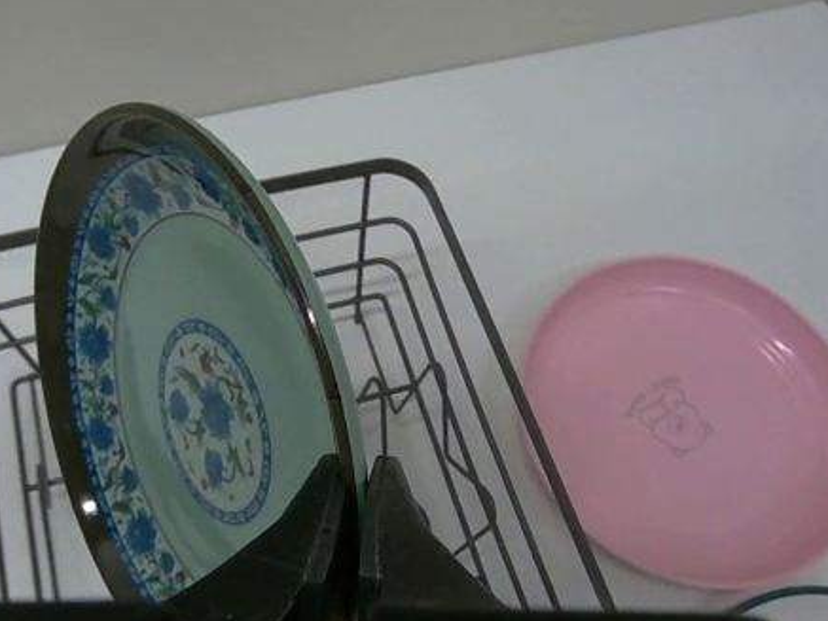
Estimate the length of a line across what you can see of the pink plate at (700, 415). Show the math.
True span: about 19.9 cm
Edges: (633, 259), (770, 579)
Apparent span = sqrt((770 - 633)^2 + (579 - 259)^2) = 348 px
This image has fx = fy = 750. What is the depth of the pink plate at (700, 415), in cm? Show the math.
Distance = focal length * true span / apparent span = 750 * 19.9 / 348 = 42.9 cm
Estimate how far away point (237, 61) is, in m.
0.474
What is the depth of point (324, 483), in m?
0.124
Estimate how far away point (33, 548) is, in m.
0.378
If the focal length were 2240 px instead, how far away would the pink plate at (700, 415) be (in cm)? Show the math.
Distance = focal length * true span / apparent span = 2240 * 19.9 / 348 = 128.1 cm
